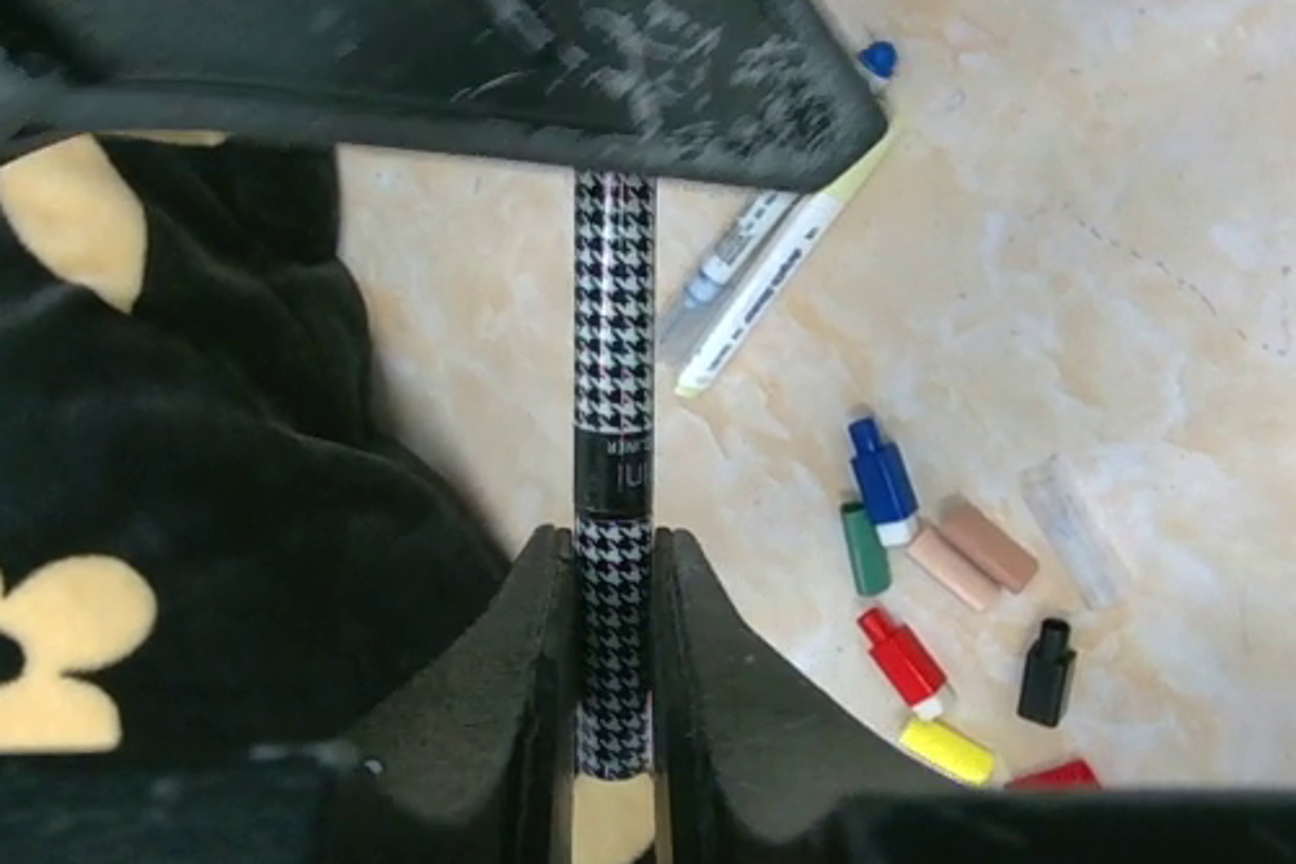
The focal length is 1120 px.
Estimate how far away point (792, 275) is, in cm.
36.5
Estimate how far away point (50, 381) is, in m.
0.393
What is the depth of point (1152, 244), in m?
0.298
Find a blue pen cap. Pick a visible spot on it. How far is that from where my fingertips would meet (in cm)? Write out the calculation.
Where the fingertips would meet: at (618, 567), depth ≈ 14.9 cm
Blue pen cap: at (878, 461), depth ≈ 35.6 cm
Ahead = object depth - fingertip depth = 35.6 - 14.9 = 20.7 cm
Right of the fingertips ≈ 8.3 cm
Down from the fingertips ≈ -0.7 cm
Straight-line distance = √(ahead² + right² + down²) = √(20.7² + 8.3² + (-0.7)²) = 22.3 cm
